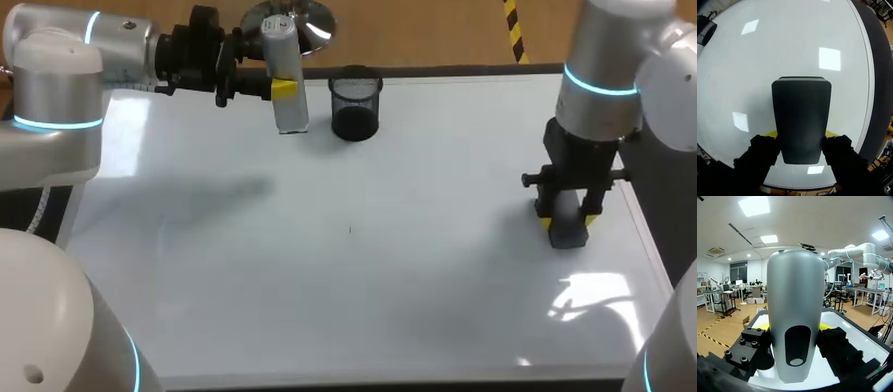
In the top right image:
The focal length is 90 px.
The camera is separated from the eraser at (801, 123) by 7.6 centimetres.
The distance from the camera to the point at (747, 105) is 11.9 centimetres.
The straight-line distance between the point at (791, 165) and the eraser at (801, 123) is 12.3 centimetres.
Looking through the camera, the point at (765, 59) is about 11.0 centimetres away.
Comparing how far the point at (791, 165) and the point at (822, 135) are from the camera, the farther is the point at (791, 165).
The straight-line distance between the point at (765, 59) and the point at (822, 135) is 12.3 centimetres.
